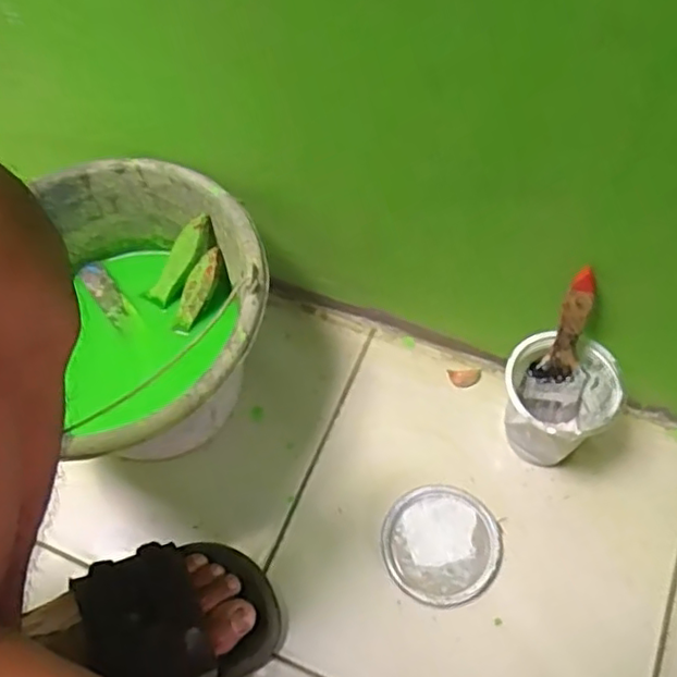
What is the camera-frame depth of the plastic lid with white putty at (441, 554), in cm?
55.9
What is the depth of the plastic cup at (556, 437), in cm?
56.5
